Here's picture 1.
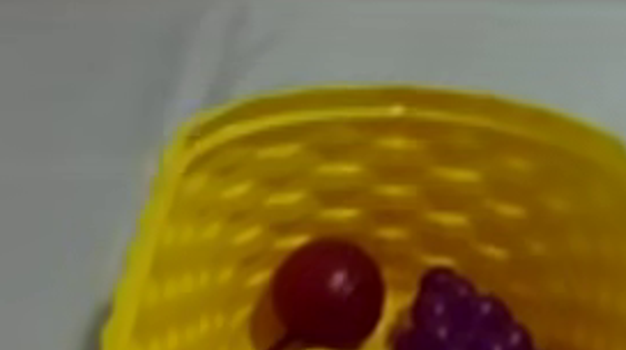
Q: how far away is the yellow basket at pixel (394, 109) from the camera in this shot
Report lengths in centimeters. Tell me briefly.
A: Approximately 37.4 centimeters.
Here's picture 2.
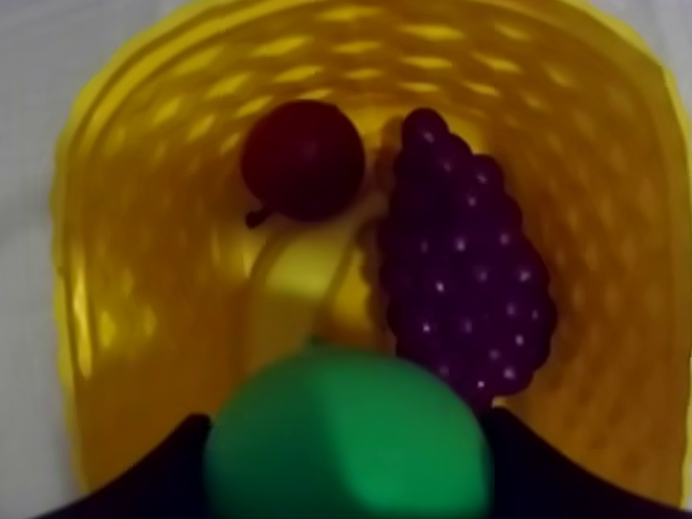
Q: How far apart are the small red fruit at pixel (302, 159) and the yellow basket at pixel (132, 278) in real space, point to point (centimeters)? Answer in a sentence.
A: They're about 8.1 centimeters apart.
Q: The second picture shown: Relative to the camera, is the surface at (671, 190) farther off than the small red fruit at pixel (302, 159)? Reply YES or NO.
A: NO
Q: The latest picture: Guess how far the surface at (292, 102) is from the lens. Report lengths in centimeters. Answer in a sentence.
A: The camera is 21.9 centimeters from the surface at (292, 102).
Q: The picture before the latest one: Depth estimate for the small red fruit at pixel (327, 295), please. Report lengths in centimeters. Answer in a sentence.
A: It's 36.5 centimeters away.
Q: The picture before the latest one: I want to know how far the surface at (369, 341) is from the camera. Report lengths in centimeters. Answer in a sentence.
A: It's roughly 37.1 centimeters from the lens.
